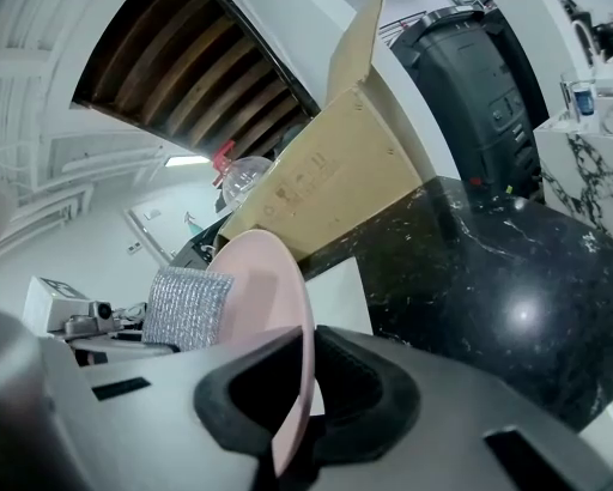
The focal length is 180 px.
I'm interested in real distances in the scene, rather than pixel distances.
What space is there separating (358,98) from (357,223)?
302 millimetres

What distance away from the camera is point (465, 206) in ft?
0.799

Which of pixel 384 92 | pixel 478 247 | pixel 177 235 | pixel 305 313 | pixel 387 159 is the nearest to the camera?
pixel 305 313

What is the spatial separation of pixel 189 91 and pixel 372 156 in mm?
1944

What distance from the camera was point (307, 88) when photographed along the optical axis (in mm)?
1729

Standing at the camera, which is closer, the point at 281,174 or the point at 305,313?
the point at 305,313

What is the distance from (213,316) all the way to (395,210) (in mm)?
424

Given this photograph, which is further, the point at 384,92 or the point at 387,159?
the point at 384,92

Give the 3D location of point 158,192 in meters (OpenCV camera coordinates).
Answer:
(-2.450, -0.857, 2.463)

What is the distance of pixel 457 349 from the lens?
0.395ft

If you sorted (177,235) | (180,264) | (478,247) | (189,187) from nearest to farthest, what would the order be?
(478,247) → (180,264) → (177,235) → (189,187)

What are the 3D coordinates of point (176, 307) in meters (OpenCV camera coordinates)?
(-0.114, 0.054, 0.137)

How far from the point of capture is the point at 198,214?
2.955 metres

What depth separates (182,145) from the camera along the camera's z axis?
1579mm

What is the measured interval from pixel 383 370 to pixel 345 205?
0.422m

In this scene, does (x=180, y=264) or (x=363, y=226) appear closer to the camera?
(x=363, y=226)

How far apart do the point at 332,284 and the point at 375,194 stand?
0.823 ft

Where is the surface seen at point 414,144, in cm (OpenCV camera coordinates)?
(34.4, -32.4, 47.2)

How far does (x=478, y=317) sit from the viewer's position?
125 mm

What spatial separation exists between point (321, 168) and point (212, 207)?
3.502 metres

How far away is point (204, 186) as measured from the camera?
3336mm

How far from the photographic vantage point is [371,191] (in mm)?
422

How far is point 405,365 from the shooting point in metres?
0.060
